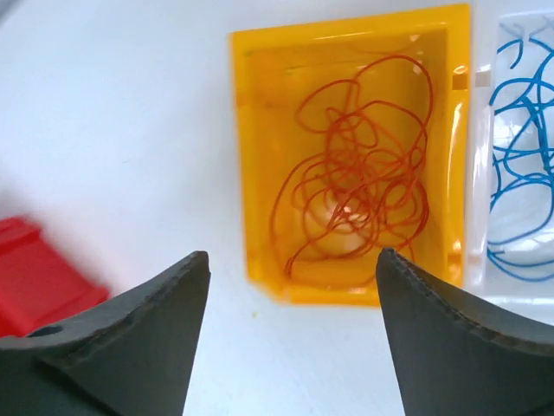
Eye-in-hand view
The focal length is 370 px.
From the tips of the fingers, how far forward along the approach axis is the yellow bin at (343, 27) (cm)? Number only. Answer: 10.5
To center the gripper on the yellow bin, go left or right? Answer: right
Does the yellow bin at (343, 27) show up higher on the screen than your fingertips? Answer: yes
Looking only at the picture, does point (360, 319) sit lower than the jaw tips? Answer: yes
